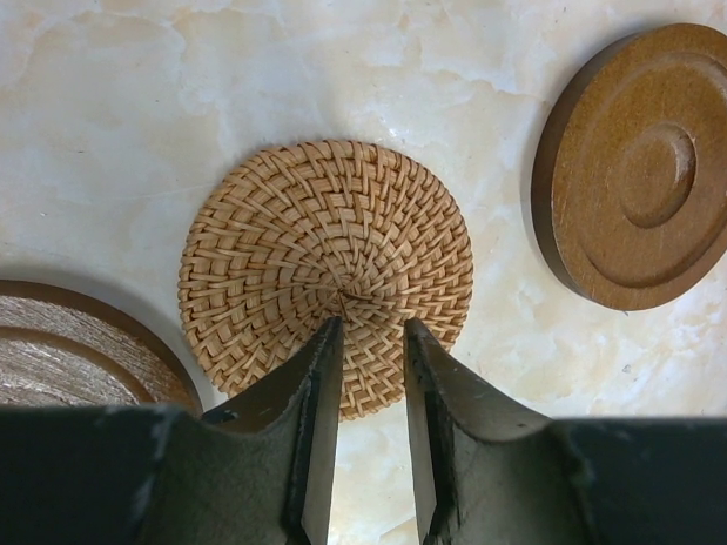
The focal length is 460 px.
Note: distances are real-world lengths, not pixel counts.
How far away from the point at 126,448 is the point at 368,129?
128mm

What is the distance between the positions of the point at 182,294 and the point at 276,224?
0.114ft

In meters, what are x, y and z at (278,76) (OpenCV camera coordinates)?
(-0.025, -0.057, 0.133)

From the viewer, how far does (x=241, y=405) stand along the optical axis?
8.0 cm

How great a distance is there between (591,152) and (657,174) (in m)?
0.039

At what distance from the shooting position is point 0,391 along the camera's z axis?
0.427ft

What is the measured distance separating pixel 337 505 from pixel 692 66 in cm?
21.6

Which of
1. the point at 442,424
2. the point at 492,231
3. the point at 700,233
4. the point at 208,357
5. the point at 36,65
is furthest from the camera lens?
the point at 700,233

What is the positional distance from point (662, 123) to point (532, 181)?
58 mm

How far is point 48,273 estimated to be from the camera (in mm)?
129

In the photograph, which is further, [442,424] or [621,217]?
[621,217]

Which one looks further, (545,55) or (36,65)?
(545,55)

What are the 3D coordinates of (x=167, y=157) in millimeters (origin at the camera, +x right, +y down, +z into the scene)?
(-56, -33, 130)

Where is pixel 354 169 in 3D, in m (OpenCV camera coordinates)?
(-0.003, -0.032, 0.141)

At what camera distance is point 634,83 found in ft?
0.529

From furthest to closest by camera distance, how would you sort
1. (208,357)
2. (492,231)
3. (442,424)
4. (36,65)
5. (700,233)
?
(700,233) > (492,231) > (208,357) > (36,65) > (442,424)

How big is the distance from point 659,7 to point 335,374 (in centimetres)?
17.7

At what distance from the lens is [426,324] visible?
0.536 feet

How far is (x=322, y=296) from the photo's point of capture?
149 mm

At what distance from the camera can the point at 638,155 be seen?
17.3cm

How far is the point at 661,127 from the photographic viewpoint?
173 millimetres

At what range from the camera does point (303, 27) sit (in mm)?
132

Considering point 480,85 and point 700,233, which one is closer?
point 480,85
